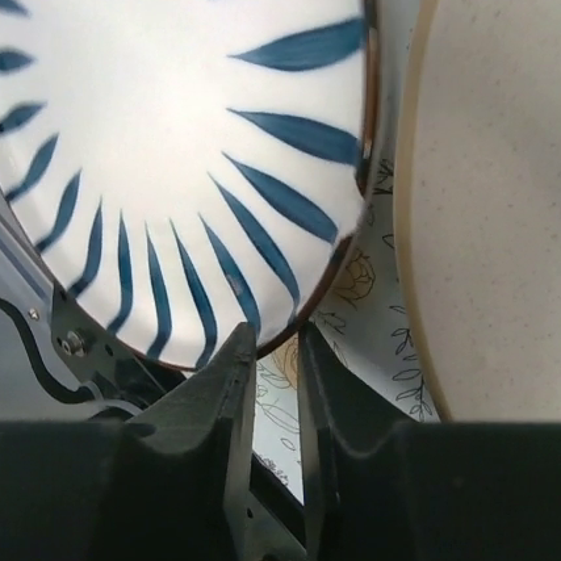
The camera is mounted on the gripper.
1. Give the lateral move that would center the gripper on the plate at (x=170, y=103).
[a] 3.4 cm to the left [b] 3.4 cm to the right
[a] 3.4 cm to the left
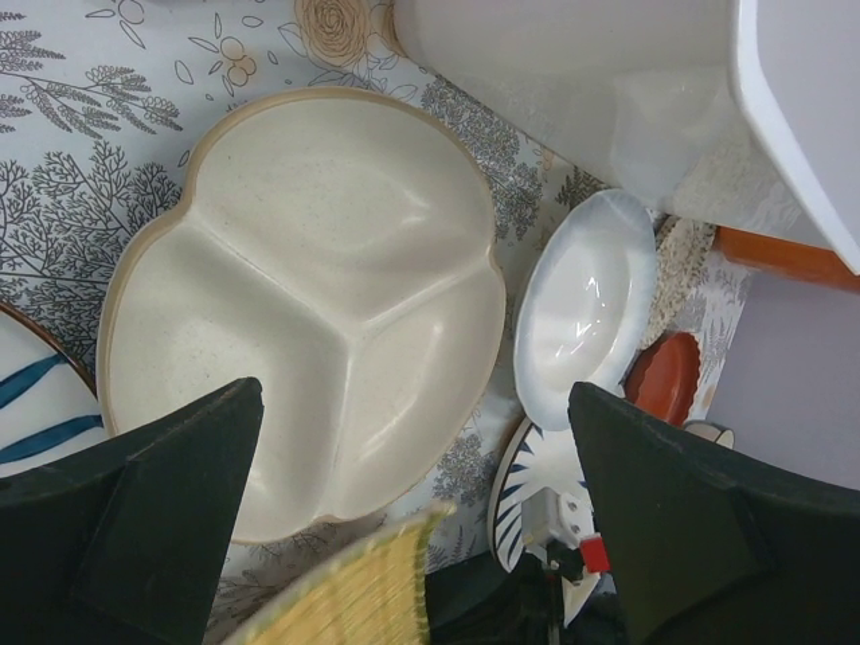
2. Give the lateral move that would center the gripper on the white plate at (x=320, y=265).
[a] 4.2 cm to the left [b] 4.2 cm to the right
[a] 4.2 cm to the left
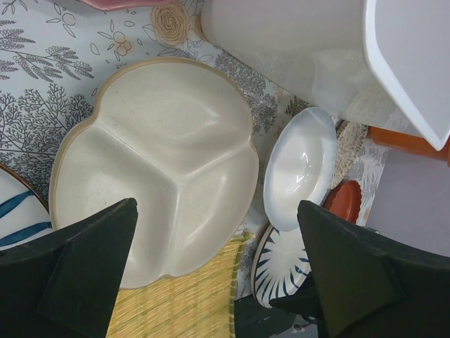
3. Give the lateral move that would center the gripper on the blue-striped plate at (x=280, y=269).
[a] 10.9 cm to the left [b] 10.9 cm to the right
[b] 10.9 cm to the right
